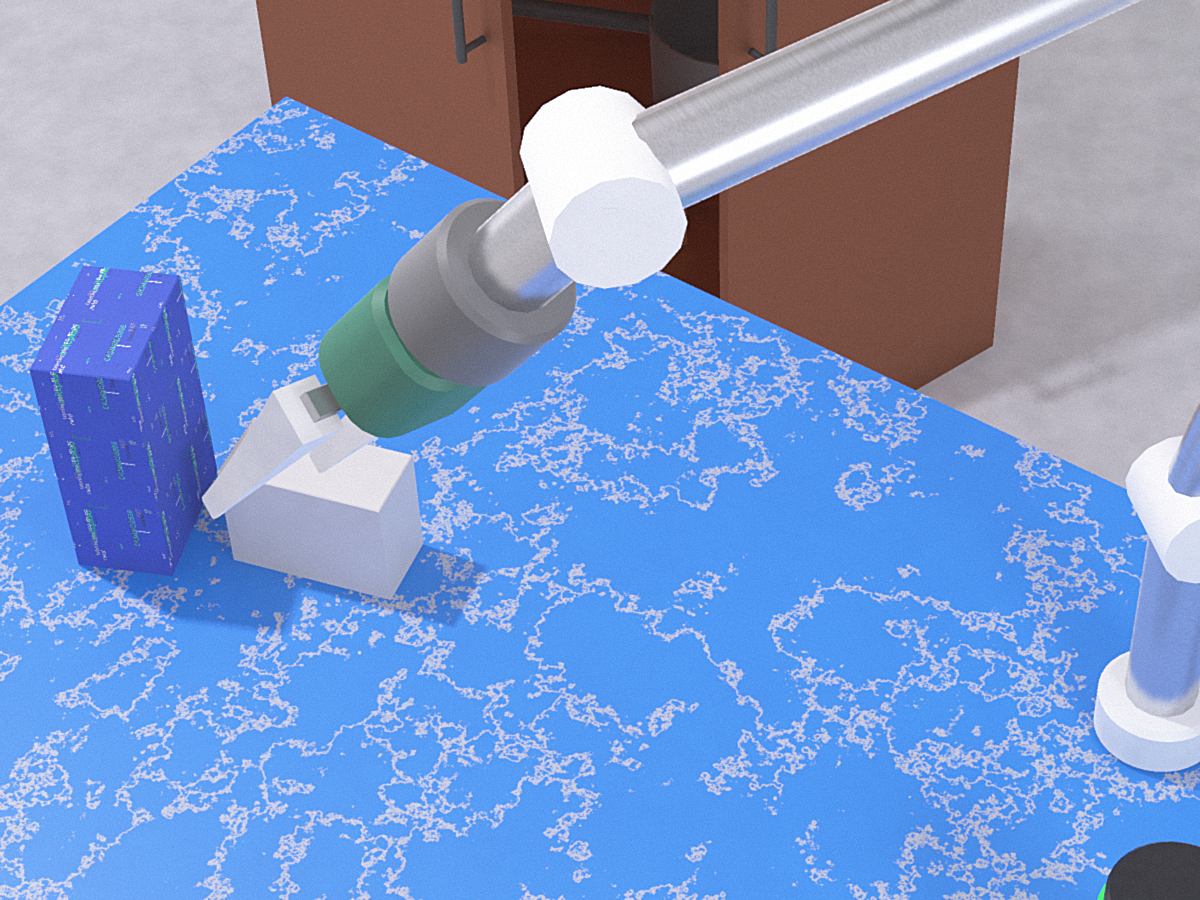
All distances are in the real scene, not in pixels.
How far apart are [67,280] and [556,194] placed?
0.938 meters

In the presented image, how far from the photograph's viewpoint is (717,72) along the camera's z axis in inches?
114.76

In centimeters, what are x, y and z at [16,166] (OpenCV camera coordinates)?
(-76.3, -37.1, 344.2)

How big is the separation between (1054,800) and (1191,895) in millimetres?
225

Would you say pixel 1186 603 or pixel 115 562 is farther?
pixel 115 562

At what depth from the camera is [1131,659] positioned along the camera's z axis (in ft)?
4.923

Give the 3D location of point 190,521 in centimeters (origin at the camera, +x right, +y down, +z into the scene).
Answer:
(-26.2, 4.6, 168.4)

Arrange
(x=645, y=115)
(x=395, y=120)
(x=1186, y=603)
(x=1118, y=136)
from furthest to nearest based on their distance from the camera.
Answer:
(x=1118, y=136) → (x=395, y=120) → (x=1186, y=603) → (x=645, y=115)

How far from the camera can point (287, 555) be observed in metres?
1.647

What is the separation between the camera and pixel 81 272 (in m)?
1.615

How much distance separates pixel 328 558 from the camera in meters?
1.634

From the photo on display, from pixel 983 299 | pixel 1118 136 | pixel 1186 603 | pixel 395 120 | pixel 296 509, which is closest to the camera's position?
pixel 1186 603

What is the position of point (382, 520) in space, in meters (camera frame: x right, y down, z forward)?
(-0.132, 0.043, 1.594)

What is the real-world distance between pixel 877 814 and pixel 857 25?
599mm

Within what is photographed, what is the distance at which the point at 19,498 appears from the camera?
1.717 m

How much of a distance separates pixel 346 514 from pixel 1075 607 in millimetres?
450

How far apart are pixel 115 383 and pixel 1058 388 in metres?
1.729

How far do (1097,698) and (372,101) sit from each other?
146.7cm

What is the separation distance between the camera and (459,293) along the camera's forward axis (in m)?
1.067

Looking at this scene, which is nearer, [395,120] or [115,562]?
[115,562]

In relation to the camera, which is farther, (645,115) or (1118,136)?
(1118,136)

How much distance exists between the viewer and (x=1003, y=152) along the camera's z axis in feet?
9.553

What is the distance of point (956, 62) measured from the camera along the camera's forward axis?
1051mm
